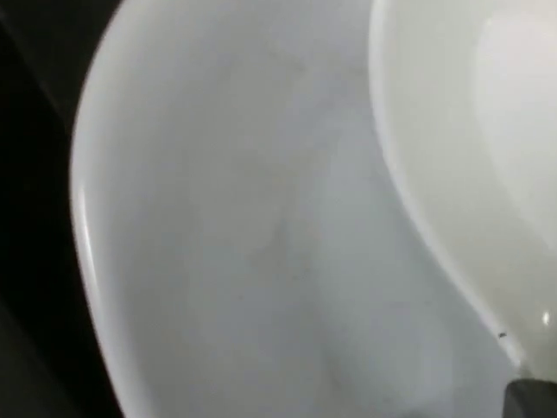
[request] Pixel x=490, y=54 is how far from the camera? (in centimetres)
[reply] About 12.7 cm
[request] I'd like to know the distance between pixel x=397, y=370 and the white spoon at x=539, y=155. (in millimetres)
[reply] About 44 mm
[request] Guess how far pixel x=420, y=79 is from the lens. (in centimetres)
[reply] About 12.8 cm
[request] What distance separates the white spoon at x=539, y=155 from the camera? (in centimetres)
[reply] About 12.9 cm
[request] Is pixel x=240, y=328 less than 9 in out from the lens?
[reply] Yes
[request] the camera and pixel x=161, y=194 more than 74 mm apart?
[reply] Yes
